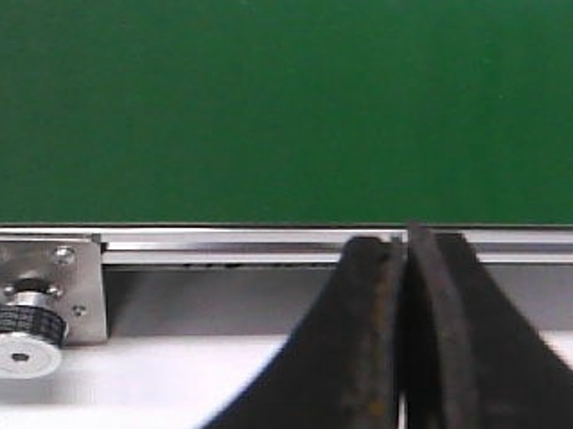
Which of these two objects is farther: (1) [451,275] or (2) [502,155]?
(2) [502,155]

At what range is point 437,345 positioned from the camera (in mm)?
91

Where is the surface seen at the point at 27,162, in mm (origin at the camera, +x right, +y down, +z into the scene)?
(-95, -20, 344)

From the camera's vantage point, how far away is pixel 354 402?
0.256ft

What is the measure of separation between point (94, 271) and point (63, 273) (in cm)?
1.0

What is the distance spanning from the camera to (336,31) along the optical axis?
0.400m

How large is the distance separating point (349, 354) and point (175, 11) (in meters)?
0.338

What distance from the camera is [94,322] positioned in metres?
0.366

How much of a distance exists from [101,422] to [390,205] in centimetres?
13.4

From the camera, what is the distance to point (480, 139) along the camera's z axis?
0.361 metres

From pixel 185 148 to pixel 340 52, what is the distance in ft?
0.285

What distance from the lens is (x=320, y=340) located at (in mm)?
91

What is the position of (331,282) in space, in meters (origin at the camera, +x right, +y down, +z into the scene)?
(0.005, 0.008, 0.105)

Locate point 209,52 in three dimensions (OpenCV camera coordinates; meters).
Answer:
(-0.034, -0.070, 0.387)

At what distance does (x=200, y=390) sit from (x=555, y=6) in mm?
244

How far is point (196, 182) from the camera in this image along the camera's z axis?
34.1 cm

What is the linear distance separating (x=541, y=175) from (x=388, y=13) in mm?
115

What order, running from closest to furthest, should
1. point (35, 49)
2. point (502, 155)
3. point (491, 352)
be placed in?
point (491, 352) < point (502, 155) < point (35, 49)

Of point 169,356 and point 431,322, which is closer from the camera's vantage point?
point 431,322

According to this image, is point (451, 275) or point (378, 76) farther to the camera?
point (378, 76)

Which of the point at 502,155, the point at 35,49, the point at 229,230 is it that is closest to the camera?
the point at 229,230

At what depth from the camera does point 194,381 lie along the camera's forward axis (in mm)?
369

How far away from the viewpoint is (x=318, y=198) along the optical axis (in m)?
0.339
